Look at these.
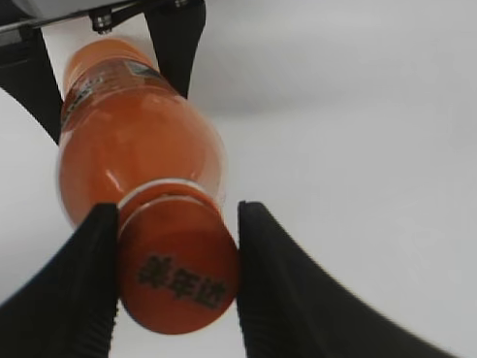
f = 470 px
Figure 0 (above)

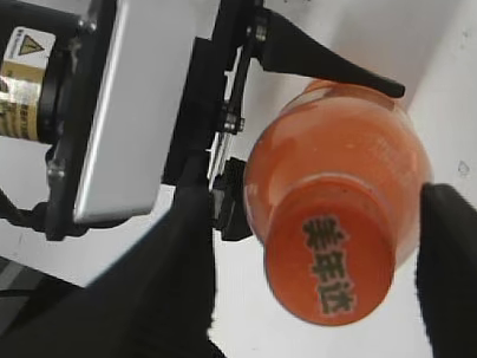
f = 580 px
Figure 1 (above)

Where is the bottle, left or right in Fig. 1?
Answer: Right
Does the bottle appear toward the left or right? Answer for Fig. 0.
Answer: Left
